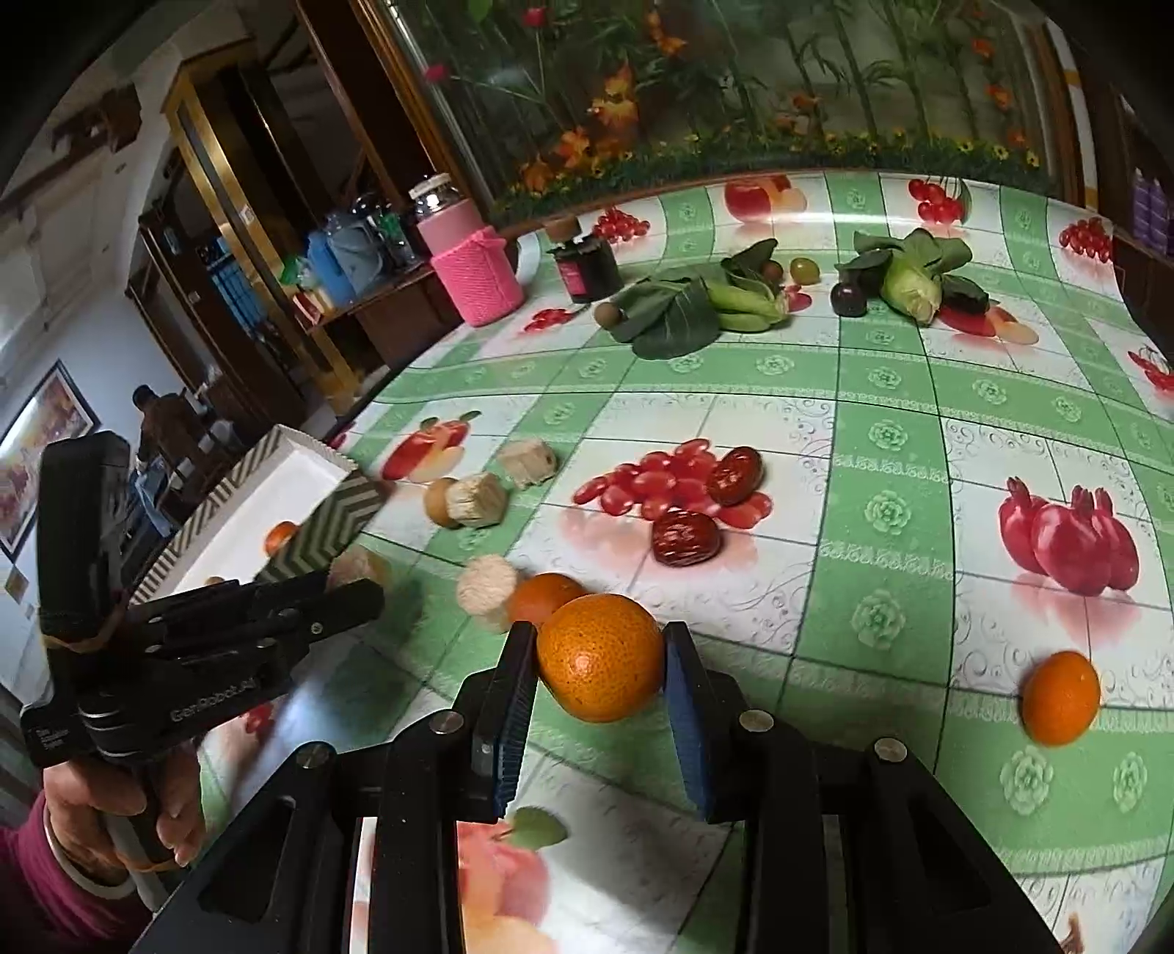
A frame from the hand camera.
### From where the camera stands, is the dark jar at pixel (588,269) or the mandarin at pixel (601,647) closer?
The mandarin is closer.

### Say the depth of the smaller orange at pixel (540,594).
That's 15.7cm.

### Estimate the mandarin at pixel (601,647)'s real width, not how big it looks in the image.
Roughly 3.2cm.

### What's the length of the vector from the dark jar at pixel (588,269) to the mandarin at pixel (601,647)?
Approximately 39.2cm.

